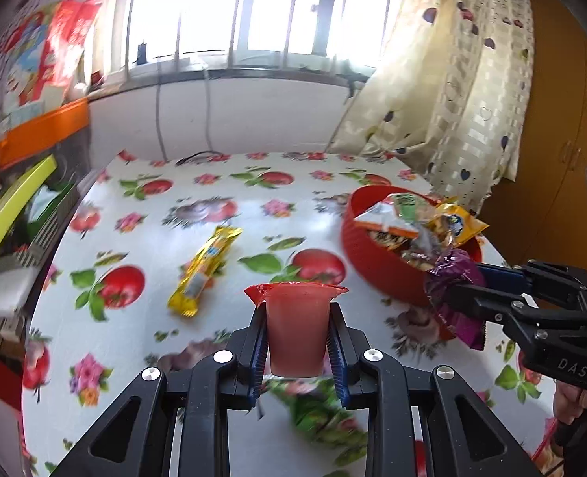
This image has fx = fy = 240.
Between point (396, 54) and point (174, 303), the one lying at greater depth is point (396, 54).
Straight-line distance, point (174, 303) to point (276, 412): 144 millimeters.
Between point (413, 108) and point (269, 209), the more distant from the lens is point (413, 108).
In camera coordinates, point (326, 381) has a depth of 165 millimeters.
